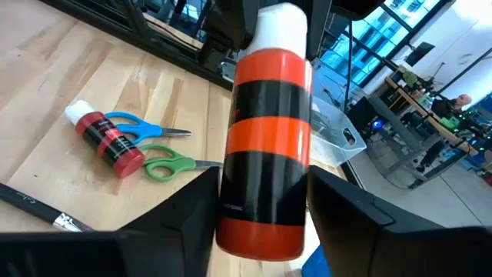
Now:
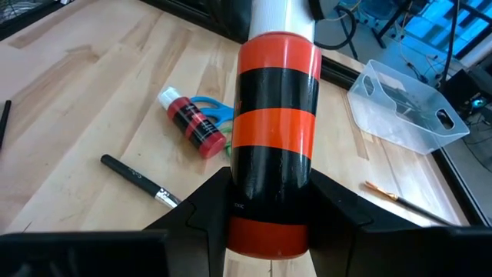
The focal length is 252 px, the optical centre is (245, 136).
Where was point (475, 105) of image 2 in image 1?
[375, 126]
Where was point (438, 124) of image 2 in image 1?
[344, 140]
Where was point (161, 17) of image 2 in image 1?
[75, 26]
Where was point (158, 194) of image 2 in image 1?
[58, 220]
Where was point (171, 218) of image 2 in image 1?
on the gripper
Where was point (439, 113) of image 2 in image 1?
[345, 131]
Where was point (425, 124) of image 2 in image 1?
[335, 141]
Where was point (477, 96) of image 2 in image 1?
[375, 119]
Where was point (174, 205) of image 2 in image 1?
[79, 231]
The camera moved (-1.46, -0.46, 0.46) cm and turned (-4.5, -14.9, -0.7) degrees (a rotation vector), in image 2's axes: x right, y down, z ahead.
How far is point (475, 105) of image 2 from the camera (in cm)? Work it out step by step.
Same point in image 1: (375, 126)
Lens distortion: small
With the camera's turn undone = (375, 126) rotated by (4.5, 14.9, 0.7) degrees = (475, 104)
Disparity in y = 104 - 105 = -1 px, too small to triangulate
Depth ≈ 264.9 cm
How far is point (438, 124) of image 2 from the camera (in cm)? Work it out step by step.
Same point in image 1: (344, 140)
Lens distortion: small
With the camera's turn undone = (344, 140) rotated by (4.5, 14.9, 0.7) degrees = (431, 121)
Disparity in x = 431 - 438 = -7 px, too small to triangulate
Depth ≈ 50.9 cm
